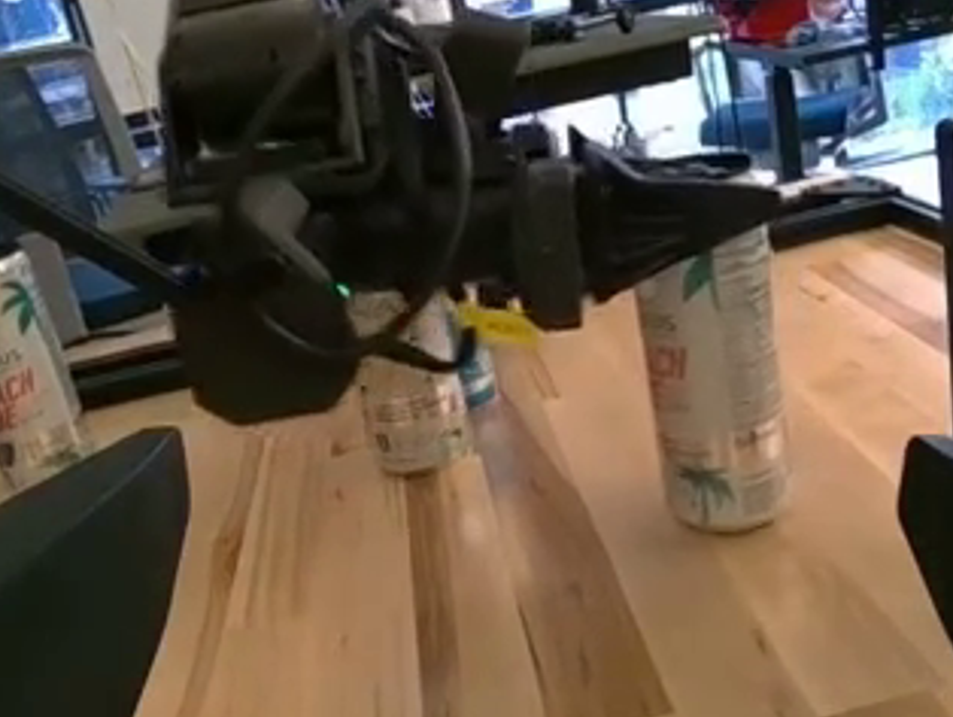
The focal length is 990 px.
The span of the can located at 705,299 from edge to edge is 5.3 cm.
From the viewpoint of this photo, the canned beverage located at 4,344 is 57.5 cm away.
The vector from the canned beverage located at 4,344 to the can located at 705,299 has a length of 41.1 cm.
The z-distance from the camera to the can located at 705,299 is 39.8 cm.
